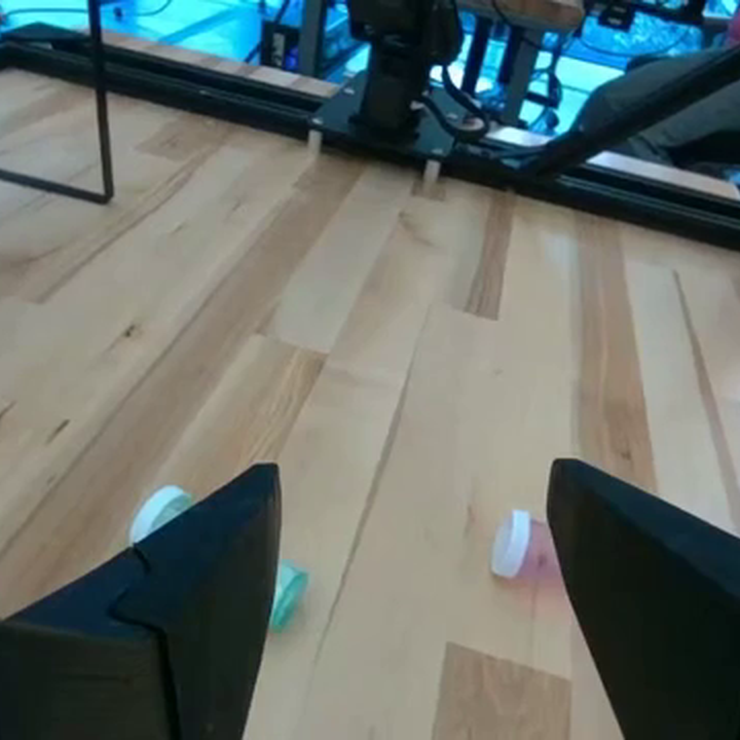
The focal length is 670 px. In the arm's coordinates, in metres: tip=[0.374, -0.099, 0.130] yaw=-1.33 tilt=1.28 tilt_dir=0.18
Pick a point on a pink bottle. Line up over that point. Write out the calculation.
Pink bottle: pixel (523, 562)
Where the gripper would land: below the image
Offset right in the image ≈ 0.080 m
Offset up in the image ≈ 0.087 m
Image right, in the arm's axes = (cos(yaw), sin(yaw)) = (cos(-1.33), sin(-1.33)) = (0.238, -0.971)
Image up, in the arm's axes = (-sin(yaw), cos(yaw)) = (0.971, 0.238)
Move = offset right × image right + offset up × image up = 0.080 × (0.238, -0.971) + 0.087 × (0.971, 0.238) = (0.104, -0.057) m
Goal = tip + move = (0.374, -0.099) + (0.104, -0.057) = (0.478, -0.156) m
Length of the move = √(0.104² + (-0.057)²) = 0.119 m
Already lined up (within 0.02 m)? 0.119 ≥ 0.02, so no
